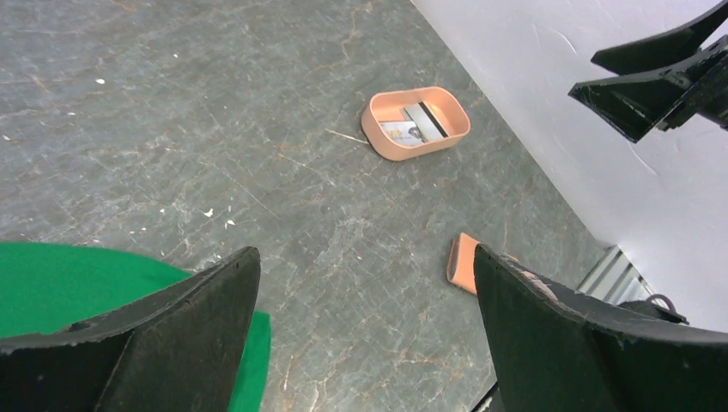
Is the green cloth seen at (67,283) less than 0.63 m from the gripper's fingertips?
Yes.
